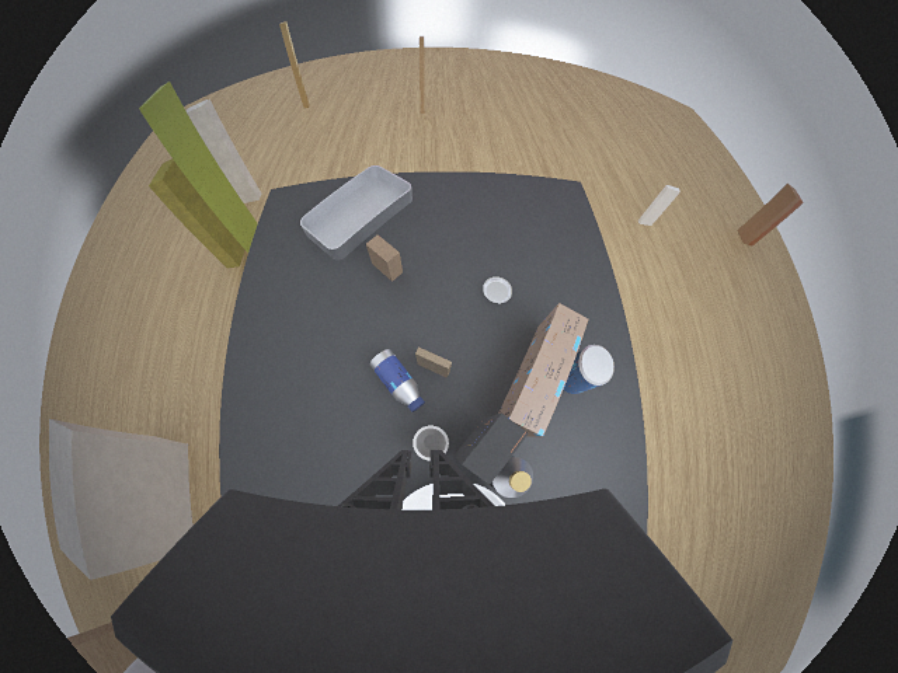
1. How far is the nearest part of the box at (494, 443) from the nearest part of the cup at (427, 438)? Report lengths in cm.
about 2.0 centimeters
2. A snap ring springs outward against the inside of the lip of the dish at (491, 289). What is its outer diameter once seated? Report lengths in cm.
about 5.7 centimeters
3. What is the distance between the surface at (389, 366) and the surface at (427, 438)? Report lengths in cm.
about 14.9 centimeters
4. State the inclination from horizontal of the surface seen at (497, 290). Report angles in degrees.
about 0°
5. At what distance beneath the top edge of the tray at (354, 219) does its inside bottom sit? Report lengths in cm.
about 4.0 centimeters
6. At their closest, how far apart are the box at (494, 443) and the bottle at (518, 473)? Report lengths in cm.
about 0.8 centimeters
